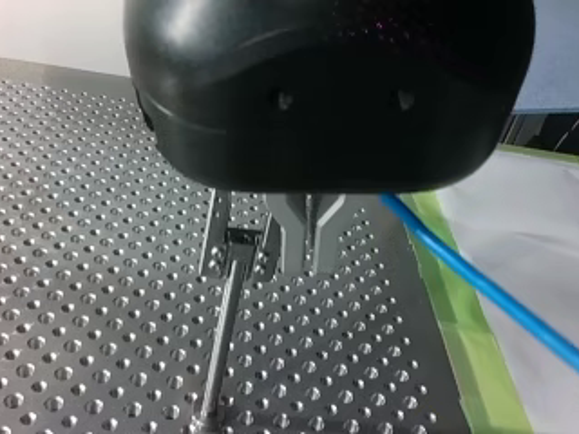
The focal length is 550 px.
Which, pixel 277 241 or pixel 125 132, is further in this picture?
pixel 125 132

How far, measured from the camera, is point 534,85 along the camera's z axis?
0.75 m

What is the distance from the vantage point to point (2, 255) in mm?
361

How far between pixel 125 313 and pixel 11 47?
0.87 m

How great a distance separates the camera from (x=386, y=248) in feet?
1.52

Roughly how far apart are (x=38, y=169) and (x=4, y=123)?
8.6 cm

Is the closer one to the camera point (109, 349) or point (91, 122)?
point (109, 349)

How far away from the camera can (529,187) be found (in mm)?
639

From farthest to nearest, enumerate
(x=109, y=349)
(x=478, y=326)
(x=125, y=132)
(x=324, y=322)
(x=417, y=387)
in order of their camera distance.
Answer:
(x=125, y=132) → (x=478, y=326) → (x=324, y=322) → (x=417, y=387) → (x=109, y=349)

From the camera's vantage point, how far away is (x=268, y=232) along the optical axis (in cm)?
22.5

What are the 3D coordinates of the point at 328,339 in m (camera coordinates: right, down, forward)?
(0.026, 0.080, 0.361)

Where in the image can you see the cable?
(512, 313)

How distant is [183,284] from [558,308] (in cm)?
30.6

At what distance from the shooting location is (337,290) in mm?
404

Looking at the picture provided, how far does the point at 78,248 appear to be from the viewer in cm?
38.3

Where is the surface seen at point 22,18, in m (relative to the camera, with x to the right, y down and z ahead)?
(-0.487, -0.361, 1.001)

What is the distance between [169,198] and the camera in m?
0.46

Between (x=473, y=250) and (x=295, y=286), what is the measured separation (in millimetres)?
186
